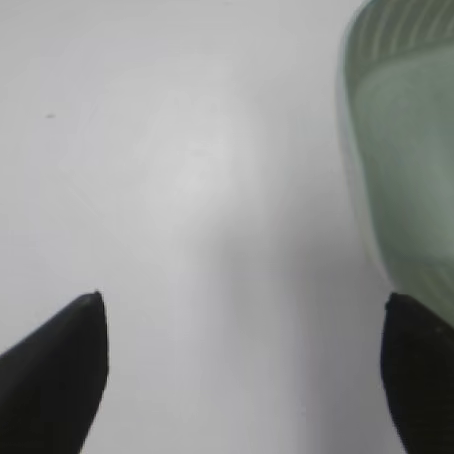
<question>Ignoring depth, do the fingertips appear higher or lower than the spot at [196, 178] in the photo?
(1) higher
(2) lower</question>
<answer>2</answer>
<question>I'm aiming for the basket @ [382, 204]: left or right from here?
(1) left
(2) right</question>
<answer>2</answer>
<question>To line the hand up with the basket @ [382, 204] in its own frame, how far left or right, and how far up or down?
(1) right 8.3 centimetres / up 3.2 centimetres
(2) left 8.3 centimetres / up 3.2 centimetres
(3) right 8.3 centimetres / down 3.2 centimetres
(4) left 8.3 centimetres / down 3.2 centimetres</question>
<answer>3</answer>
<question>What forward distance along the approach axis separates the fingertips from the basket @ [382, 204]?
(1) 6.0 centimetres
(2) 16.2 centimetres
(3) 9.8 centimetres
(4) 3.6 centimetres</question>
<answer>2</answer>
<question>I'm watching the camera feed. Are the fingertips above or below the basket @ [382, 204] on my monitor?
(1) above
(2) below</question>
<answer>2</answer>
